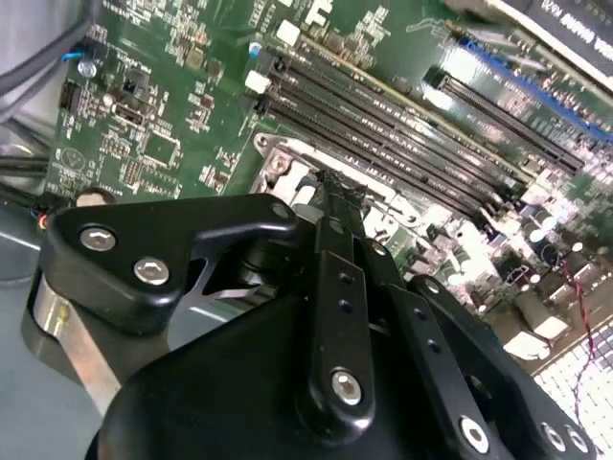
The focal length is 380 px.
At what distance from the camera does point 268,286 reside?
4.32 inches

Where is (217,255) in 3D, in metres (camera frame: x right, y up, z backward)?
(-0.022, -0.007, -0.096)

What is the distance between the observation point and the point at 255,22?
0.166m

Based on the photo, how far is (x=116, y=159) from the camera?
201 mm

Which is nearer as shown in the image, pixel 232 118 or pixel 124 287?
pixel 124 287

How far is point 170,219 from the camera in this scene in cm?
8.8

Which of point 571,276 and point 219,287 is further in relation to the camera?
point 571,276

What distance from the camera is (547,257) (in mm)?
215

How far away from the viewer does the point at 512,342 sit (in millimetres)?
229

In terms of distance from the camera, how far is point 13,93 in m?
0.196

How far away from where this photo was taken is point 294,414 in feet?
0.204

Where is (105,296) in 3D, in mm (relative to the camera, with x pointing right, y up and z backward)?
(-36, -12, -68)

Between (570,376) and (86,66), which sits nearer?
(86,66)

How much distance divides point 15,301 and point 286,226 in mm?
170

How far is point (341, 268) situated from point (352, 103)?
0.110 meters

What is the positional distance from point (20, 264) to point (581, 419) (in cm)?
31.8

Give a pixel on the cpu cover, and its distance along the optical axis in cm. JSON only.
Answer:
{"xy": [288, 158], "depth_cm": 19.3}

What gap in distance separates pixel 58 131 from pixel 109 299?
16.7 cm
